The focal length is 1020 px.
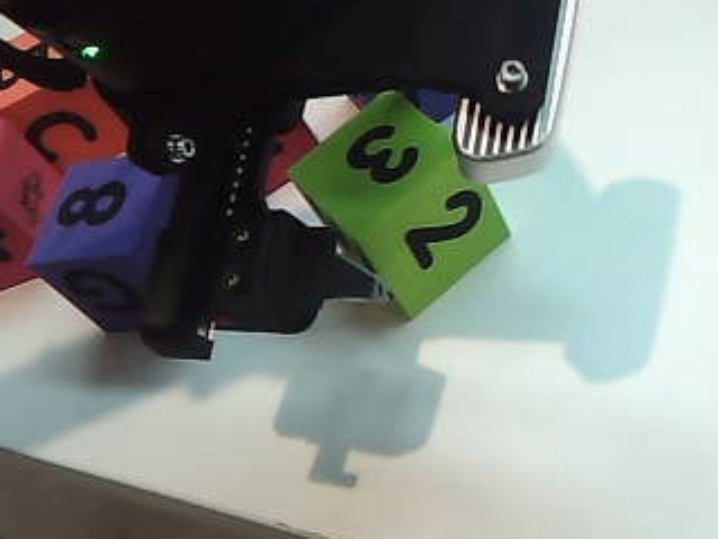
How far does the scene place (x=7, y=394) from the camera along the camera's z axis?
17.29 inches

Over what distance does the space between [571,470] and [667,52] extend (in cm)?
17.8

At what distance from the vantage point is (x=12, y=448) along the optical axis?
41.8 centimetres

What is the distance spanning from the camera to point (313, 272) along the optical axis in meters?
0.268

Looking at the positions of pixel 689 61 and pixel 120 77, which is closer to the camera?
pixel 120 77

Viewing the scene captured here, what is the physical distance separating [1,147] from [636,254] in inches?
10.90

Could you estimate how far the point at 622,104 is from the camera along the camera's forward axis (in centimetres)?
39.0

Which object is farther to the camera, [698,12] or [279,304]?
[698,12]

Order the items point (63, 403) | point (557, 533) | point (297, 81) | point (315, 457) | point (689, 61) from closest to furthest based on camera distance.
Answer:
point (297, 81) < point (557, 533) < point (315, 457) < point (689, 61) < point (63, 403)

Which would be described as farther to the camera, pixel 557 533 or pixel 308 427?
pixel 308 427

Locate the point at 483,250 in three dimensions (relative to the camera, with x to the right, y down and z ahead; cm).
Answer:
(4.6, -0.7, 37.1)

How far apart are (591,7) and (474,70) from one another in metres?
0.224

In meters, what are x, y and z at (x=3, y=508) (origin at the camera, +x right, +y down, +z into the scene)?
(-0.501, 0.339, 1.467)

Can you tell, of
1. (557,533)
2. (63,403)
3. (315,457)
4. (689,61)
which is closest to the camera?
(557,533)

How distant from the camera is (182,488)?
0.369 meters

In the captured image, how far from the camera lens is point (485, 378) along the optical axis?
34.3cm

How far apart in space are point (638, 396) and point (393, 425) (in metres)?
0.084

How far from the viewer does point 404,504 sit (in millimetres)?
328

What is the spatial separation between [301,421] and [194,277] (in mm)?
120

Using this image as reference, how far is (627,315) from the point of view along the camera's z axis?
1.096 ft

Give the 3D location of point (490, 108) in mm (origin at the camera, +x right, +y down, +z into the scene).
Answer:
(29, -35, 225)

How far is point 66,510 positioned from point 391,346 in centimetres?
116.5

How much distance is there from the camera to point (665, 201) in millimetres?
355
